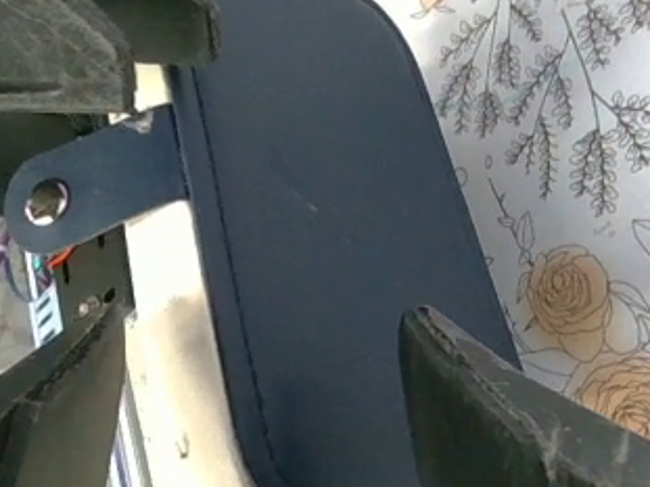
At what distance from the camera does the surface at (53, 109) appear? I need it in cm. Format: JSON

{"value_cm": 13.6}

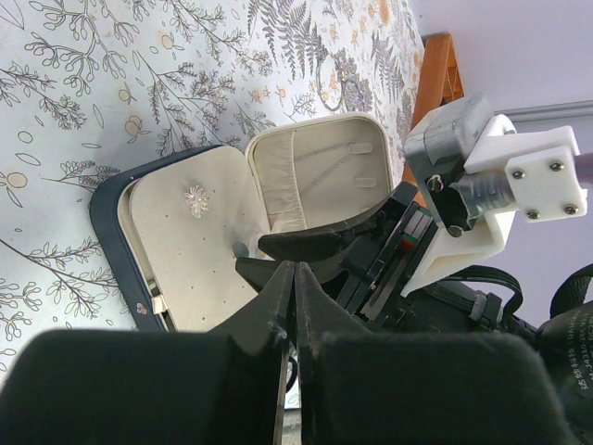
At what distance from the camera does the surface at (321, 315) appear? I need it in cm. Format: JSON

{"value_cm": 9.2}

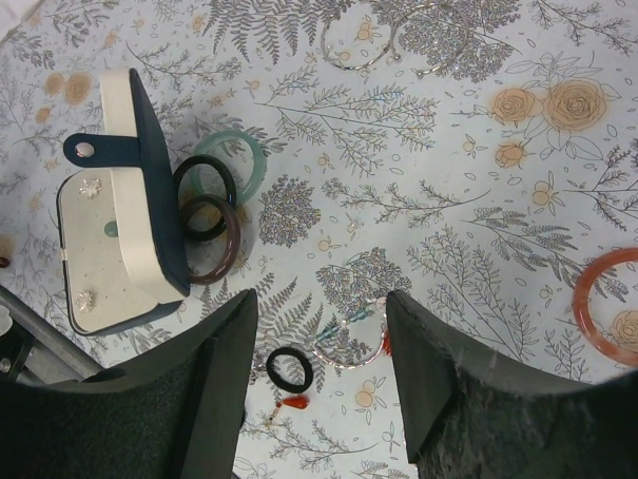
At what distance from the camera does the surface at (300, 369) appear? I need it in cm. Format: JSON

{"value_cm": 32.4}

